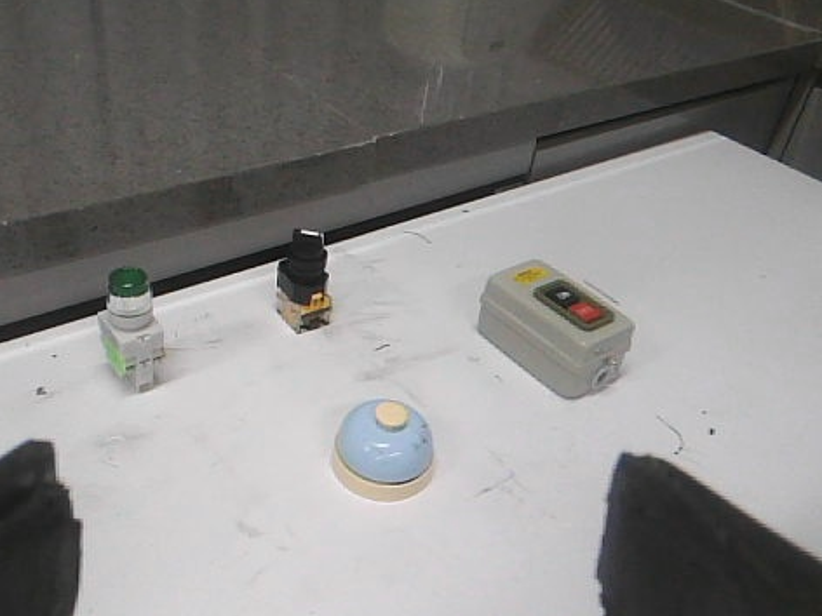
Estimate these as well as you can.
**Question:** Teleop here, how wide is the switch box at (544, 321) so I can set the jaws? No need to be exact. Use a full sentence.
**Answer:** In reality, the switch box at (544, 321) is 69 mm wide.

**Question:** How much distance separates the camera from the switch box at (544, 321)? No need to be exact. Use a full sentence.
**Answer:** The range from the camera to the switch box at (544, 321) is 586 mm.

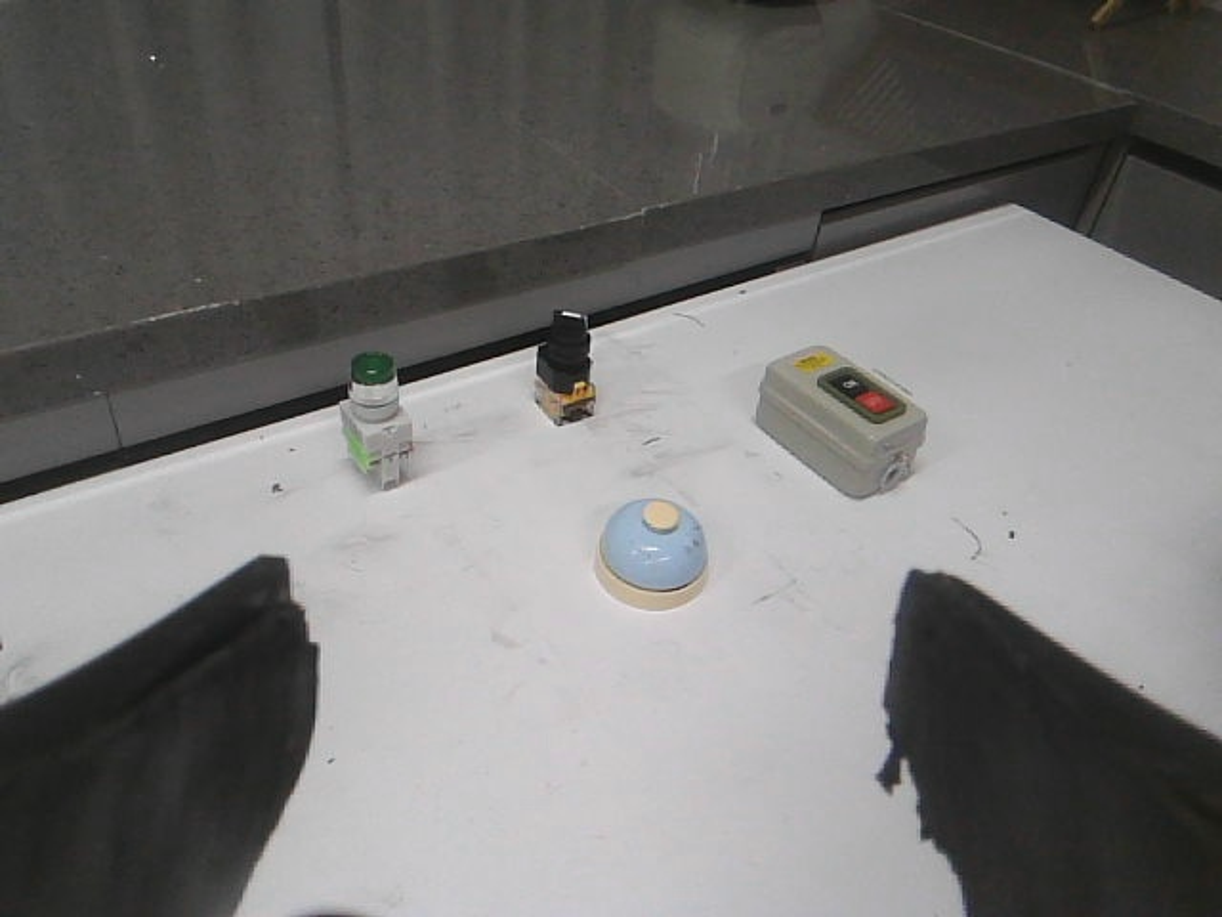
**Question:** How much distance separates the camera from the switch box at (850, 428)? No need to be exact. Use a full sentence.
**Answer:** The range from the camera to the switch box at (850, 428) is 574 mm.

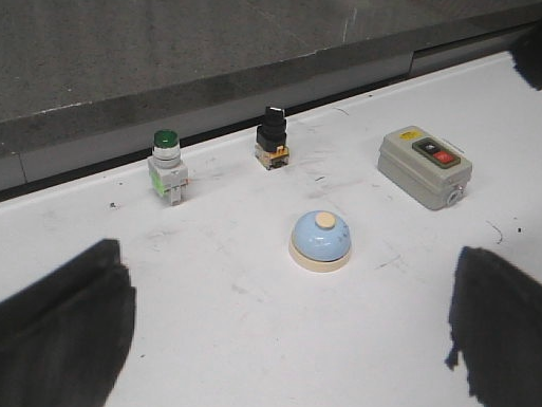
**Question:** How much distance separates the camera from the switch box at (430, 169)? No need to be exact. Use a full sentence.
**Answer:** The range from the camera to the switch box at (430, 169) is 575 mm.

